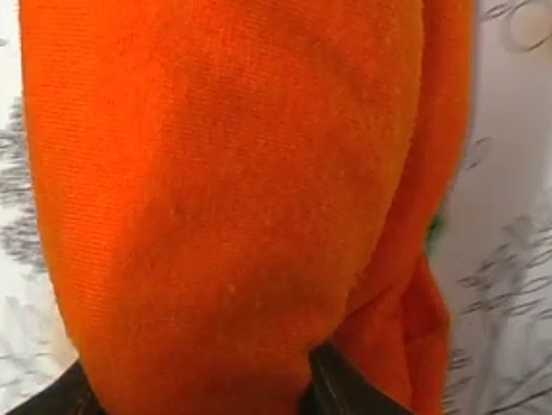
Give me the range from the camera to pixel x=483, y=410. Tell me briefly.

147 mm or so.

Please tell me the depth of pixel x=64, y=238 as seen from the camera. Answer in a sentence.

The camera is 102 mm from pixel x=64, y=238.

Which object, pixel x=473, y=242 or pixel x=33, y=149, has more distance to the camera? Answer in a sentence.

Pixel x=473, y=242 is deeper.

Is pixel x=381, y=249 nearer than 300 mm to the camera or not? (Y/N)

Y.

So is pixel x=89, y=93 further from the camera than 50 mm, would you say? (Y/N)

Y.

